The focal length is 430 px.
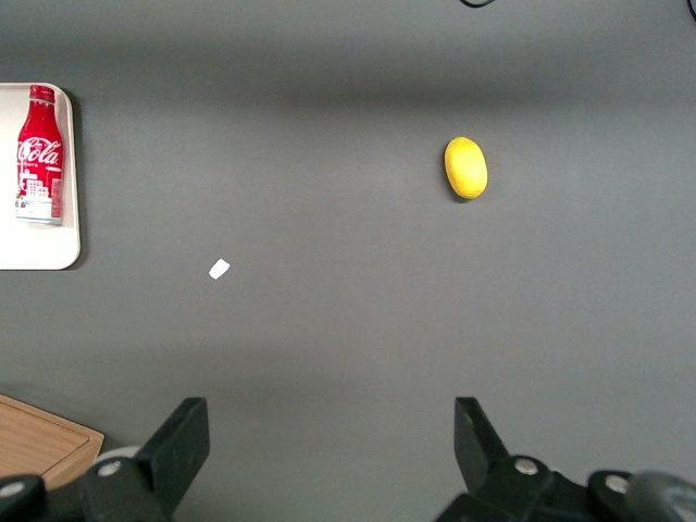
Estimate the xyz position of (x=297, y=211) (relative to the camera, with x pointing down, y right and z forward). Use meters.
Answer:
(-0.061, -0.076, 0.570)

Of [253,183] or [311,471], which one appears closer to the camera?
[253,183]

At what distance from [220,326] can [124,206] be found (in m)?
0.20

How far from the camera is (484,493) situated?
0.09 m

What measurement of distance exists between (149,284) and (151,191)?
123 mm

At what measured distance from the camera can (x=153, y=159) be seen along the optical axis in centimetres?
56.3

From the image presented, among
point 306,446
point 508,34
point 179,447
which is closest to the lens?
point 179,447

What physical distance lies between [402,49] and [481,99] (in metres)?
0.12

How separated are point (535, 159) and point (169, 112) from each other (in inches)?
18.83

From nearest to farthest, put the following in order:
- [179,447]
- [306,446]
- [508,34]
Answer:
[179,447] < [508,34] < [306,446]

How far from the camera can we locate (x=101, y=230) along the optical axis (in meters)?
0.57

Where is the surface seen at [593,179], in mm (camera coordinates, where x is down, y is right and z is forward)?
(-103, 314, 571)

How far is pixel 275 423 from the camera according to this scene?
0.61 metres

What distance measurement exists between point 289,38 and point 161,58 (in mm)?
164

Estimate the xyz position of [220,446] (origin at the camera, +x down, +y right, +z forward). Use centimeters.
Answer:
(27.5, -19.6, 63.1)

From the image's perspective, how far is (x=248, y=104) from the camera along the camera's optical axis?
0.56 m

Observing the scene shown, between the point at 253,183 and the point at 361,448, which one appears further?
the point at 361,448

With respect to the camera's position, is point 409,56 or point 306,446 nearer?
point 409,56

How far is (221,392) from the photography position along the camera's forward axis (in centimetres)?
60.3

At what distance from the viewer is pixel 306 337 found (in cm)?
59.2

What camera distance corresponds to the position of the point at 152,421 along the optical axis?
0.63 metres

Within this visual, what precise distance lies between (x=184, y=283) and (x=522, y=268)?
455mm

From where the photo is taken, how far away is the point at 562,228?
0.58 metres
